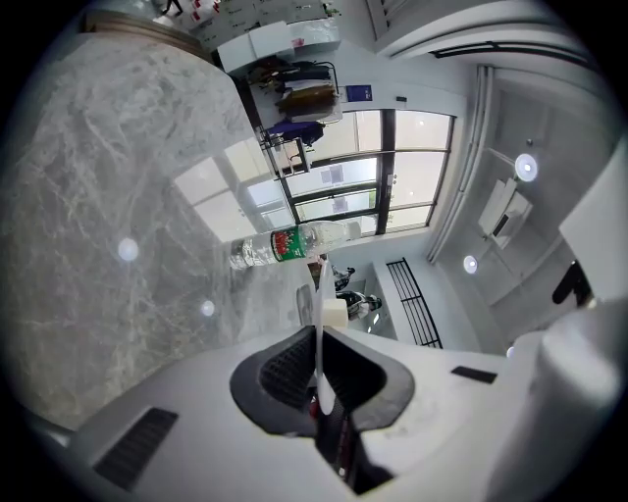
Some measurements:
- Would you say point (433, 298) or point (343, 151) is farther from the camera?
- point (433, 298)
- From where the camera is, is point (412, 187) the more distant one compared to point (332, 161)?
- yes
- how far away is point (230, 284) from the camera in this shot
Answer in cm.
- around 22 cm
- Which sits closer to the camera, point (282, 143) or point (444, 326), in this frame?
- point (282, 143)
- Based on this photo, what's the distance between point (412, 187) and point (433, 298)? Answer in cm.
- around 328 cm
